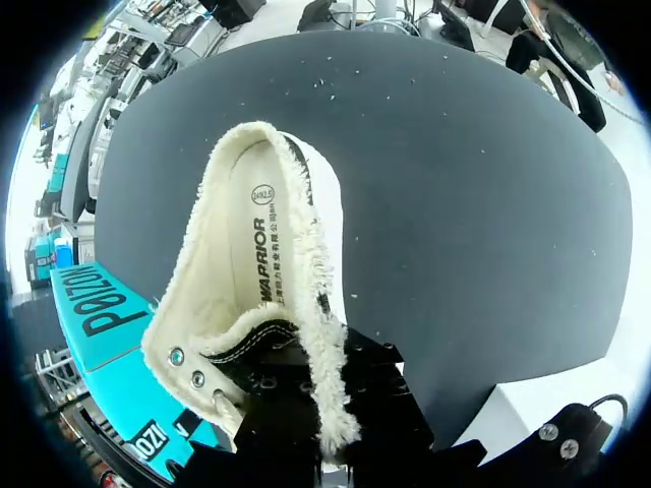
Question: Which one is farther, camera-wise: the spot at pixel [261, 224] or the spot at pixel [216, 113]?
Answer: The spot at pixel [216, 113] is deeper.

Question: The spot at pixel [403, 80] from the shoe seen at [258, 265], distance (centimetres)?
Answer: Estimated: 19.8 cm.

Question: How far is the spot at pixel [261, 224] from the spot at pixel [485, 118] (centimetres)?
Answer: They're about 21.3 cm apart.

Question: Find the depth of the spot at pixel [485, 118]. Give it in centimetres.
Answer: I'd say 13.3 cm.

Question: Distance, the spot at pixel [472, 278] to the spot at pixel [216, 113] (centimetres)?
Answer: Straight line: 30.6 cm.

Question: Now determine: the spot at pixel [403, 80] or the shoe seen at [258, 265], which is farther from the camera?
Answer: The spot at pixel [403, 80] is further.

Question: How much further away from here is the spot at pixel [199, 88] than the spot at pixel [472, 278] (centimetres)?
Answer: 3.3 cm farther.

